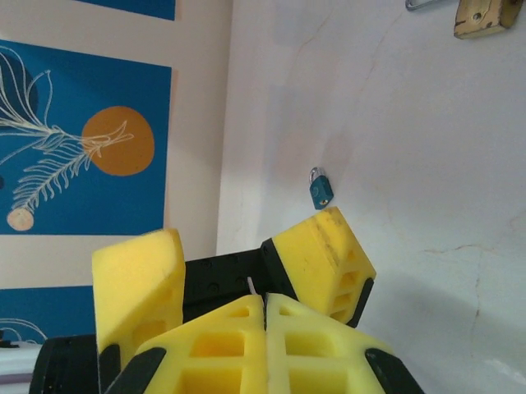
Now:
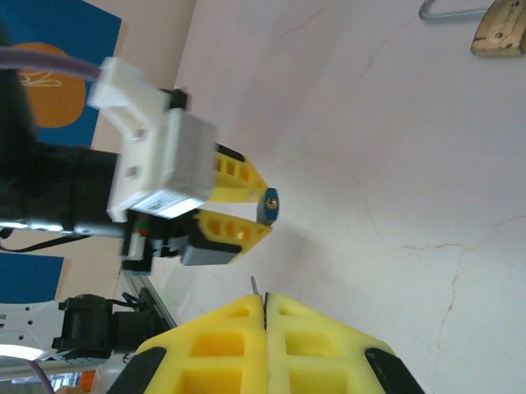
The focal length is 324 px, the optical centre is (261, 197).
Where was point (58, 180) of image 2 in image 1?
moved
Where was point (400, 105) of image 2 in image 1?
[404, 103]
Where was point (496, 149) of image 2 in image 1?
[499, 137]
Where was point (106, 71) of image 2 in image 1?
moved
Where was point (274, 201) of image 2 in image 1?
moved
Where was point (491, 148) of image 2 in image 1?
[493, 136]
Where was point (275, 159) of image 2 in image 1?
[309, 173]
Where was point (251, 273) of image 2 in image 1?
hidden
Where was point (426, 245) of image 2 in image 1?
[446, 248]
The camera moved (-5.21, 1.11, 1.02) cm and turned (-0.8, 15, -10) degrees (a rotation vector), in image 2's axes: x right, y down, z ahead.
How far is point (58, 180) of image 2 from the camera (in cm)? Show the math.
Match in image 1: it moved, so can't triangulate
Estimated depth ≈ 18.9 cm
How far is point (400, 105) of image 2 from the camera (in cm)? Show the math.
Match in image 1: (404, 103)
Lens distortion: small
Without the rotation = (404, 103) rotated by (0.8, -15, 10) degrees = (325, 123)
Shift in x = 325 - 400 = -75 px
Pixels from centre = 325 - 261 = 64 px
Depth = (focal length · move right - pixels from centre · move ahead) / shift = (324 · (-5.21) - 64 · 1.02) / (-75) = (-1688.04 - 65.28) / (-75) = -1753.32 / (-75) = 23.4 cm
